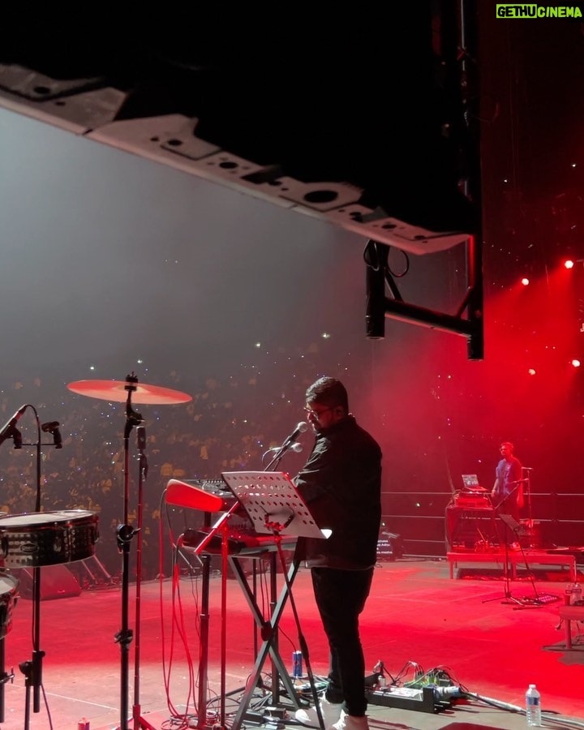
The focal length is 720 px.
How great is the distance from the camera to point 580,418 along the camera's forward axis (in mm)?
13008

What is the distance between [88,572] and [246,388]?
5287 mm

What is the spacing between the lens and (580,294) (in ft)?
42.8

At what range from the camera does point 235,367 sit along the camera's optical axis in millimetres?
14602

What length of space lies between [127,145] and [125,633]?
2.98 metres

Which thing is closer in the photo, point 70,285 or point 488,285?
point 488,285

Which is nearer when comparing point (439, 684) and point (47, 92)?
point (47, 92)

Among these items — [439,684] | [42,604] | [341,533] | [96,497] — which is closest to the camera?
[341,533]

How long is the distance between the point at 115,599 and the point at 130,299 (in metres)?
9.00

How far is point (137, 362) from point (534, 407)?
820 cm

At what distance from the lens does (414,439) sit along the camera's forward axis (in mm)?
13859

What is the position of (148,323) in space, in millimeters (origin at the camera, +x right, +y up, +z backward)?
(-3243, 941, -16266)

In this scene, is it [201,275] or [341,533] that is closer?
[341,533]

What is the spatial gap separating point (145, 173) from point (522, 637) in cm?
1362

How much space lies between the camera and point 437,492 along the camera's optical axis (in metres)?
13.5

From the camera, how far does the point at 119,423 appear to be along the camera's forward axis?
12414mm

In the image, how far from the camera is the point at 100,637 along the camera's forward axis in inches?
260

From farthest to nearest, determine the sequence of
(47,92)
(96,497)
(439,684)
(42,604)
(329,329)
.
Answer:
(329,329), (96,497), (42,604), (439,684), (47,92)

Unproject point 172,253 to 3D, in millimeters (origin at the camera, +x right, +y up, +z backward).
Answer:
(-2742, 2556, -16547)

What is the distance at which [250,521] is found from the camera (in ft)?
12.8

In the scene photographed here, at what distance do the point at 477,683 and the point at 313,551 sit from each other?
2.02 metres

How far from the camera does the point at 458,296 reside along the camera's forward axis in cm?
1373

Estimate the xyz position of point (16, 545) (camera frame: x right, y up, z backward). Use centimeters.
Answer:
(-121, -79, -317)
